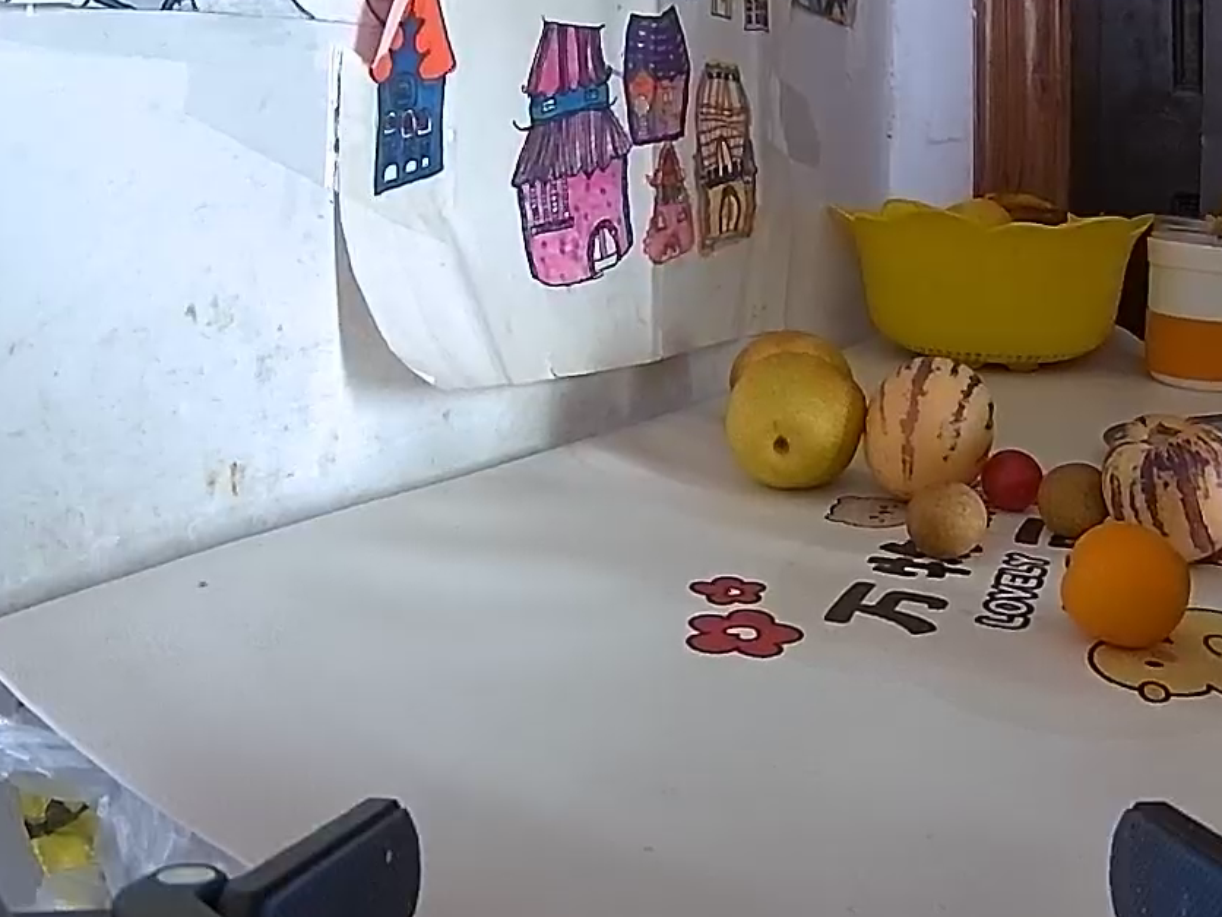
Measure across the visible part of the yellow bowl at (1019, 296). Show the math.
Physical size ≈ 16.6 cm
Opposite edges: (862, 277), (1119, 296)
Size in the image = √((1119 − 862)² + (296 − 277)²) = 258 px
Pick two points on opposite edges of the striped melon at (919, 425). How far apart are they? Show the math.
Physical size ≈ 4.8 cm
Opposite edges: (867, 440), (991, 406)
Size in the image = √((991 − 867)² + (440 − 406)²) = 129 px
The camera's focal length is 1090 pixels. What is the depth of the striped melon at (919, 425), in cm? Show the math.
Depth = focal length × physical size ÷ size in the image = 1090 × 4.8 ÷ 129 = 40.6 cm
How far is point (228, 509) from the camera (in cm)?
29.8
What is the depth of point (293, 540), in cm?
27.8
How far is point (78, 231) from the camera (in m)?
0.231
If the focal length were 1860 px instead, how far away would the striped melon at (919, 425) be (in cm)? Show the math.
Depth = focal length × physical size ÷ size in the image = 1860 × 4.8 ÷ 129 = 69.2 cm
